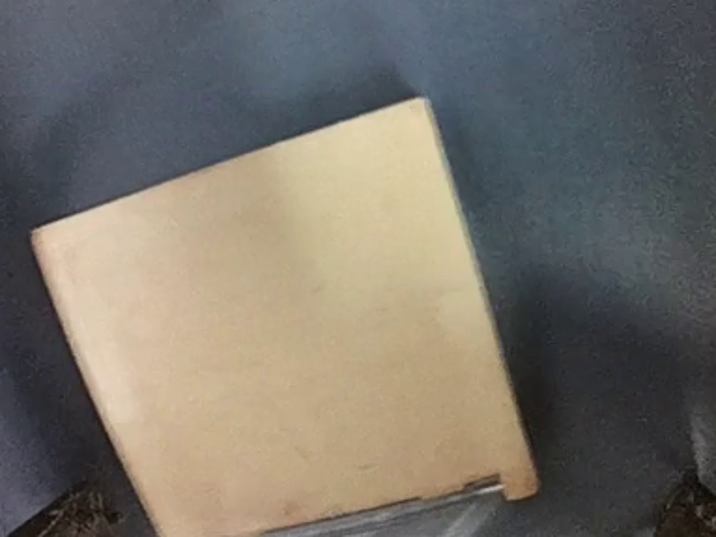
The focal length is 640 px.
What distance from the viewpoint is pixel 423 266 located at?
0.303 ft

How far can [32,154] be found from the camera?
0.100 m

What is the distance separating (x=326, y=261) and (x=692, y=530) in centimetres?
7.1

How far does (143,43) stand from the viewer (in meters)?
0.096

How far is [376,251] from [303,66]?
0.101ft

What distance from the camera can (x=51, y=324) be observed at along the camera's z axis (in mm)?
104

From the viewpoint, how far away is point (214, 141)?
9.7 centimetres

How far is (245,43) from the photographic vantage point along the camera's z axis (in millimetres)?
95

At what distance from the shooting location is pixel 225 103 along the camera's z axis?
3.81 inches

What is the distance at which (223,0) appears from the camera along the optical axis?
0.094m

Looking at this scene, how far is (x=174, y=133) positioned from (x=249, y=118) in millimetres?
13

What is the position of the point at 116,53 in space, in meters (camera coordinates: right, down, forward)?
(-0.040, -0.035, 0.097)

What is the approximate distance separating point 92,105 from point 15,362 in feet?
0.157

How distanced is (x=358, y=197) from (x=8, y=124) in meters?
0.063

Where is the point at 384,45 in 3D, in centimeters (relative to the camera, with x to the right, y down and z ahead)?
(0.4, -3.4, 9.4)

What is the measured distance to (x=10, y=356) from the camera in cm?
10.4

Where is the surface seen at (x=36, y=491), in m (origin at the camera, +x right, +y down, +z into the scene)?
(-0.062, 0.044, 0.109)
